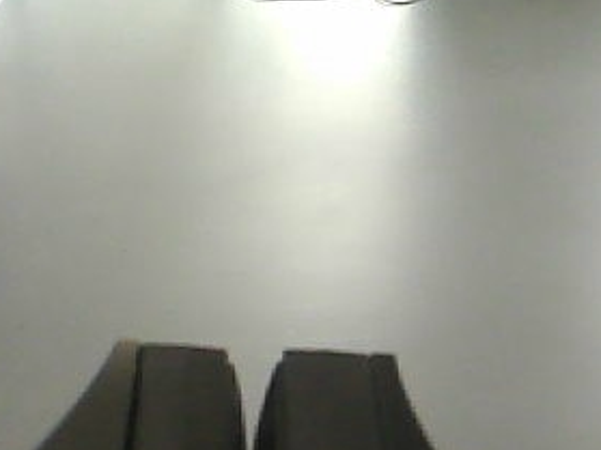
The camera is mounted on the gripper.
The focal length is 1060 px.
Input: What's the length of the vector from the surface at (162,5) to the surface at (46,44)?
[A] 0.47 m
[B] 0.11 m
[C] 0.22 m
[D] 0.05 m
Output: A
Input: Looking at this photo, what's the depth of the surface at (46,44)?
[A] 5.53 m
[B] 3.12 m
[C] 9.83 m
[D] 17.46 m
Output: B
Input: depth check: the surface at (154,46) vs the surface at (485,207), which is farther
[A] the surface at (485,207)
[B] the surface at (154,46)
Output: B
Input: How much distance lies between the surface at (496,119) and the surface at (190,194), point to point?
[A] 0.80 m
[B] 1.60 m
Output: A
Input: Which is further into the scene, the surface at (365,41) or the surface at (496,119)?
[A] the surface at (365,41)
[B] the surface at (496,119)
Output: A
